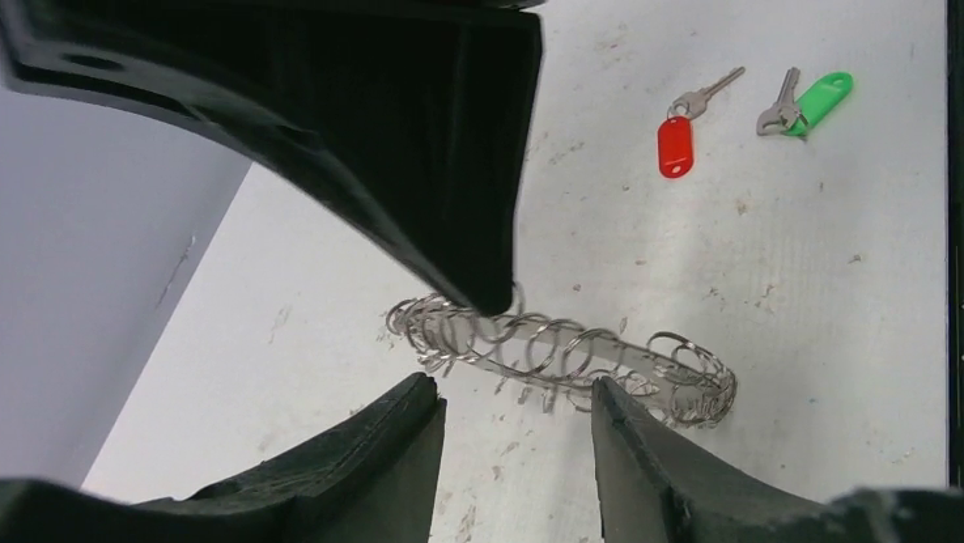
Relative to the green-tagged key at (x=829, y=90), is a leftward gripper move in the camera view a move away from or toward it?
1. toward
2. away from

2

To move the view from the green-tagged key at (x=829, y=90) over to the red tag at (x=675, y=130), should the frame pan left or right?
1. left
2. right

1

If the gripper moved left, as seen from its wrist camera, would that carry it toward the red tag at (x=675, y=130)?
1. yes
2. no

2

